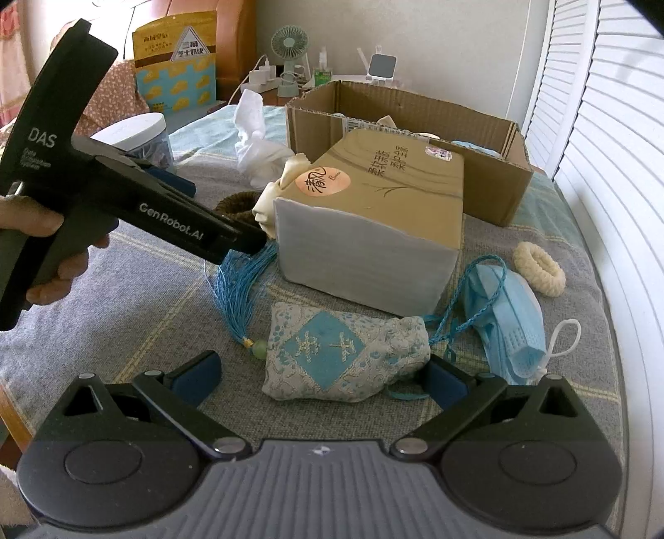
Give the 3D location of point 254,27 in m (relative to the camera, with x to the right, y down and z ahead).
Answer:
(-0.208, -0.790, 0.692)

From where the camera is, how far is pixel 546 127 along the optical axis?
0.494 metres

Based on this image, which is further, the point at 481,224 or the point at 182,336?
the point at 481,224

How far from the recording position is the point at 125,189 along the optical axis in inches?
4.44

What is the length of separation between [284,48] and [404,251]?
79.1 cm

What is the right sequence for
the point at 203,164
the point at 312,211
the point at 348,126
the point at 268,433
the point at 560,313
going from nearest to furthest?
1. the point at 268,433
2. the point at 312,211
3. the point at 560,313
4. the point at 348,126
5. the point at 203,164

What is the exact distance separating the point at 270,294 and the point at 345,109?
0.284m

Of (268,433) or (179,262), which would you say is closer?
(268,433)

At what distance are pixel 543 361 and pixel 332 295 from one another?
0.406 feet

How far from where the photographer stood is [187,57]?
629mm

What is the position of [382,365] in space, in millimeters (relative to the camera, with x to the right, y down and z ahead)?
(26, 35, 128)

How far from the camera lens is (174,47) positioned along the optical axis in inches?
23.17

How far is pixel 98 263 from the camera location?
0.658 feet

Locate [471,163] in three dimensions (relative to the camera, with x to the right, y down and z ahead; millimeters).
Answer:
(118, -96, 212)

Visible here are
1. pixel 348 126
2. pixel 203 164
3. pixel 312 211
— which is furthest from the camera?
pixel 203 164

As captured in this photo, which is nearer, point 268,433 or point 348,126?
point 268,433

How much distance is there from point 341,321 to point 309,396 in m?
0.037

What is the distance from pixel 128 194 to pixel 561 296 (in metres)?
0.276

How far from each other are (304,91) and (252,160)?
71.3 cm

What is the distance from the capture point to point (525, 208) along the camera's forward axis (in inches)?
10.24

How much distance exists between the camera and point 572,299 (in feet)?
0.580

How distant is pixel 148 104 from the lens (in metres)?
0.665

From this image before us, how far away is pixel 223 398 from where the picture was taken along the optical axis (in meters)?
0.137
